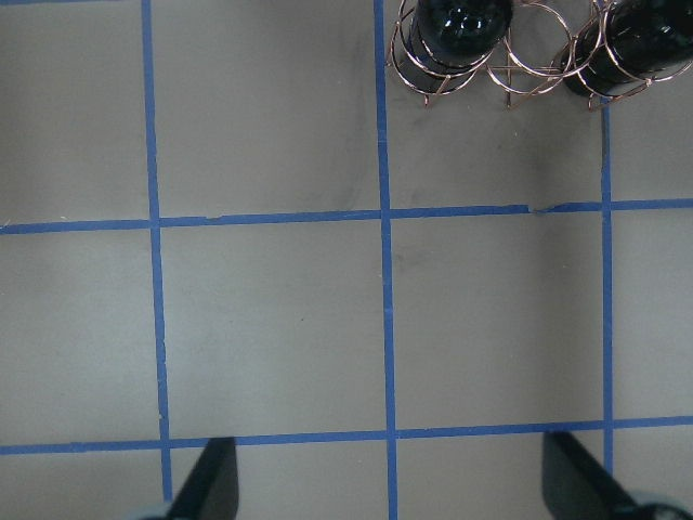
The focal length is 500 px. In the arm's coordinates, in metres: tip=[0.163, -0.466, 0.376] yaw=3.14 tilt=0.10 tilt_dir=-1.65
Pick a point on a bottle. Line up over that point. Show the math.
Bottle: at (648, 31)
Where the gripper would land: (359, 317)
Error right in the image ≈ 0.220 m
Error up in the image ≈ 0.230 m
Image right, in the arm's axes = (cos(yaw), sin(yaw)) = (cos(3.14), sin(3.14)) = (-1.000, 0.002)
Image up, in the arm's axes = (-sin(yaw), cos(yaw)) = (-0.002, -1.000)
Move = error right · image right + error up · image up = 0.220 · (-1.000, 0.002) + 0.230 · (-0.002, -1.000) = (-0.220, -0.230) m
New position = tip + move = (0.163, -0.466) + (-0.220, -0.230) = (-0.057, -0.696) m
Distance to move = √((-0.220)² + (-0.230)²) = 0.318 m
Lined up before moving (within 0.02 m)? 0.318 ≥ 0.02, so no
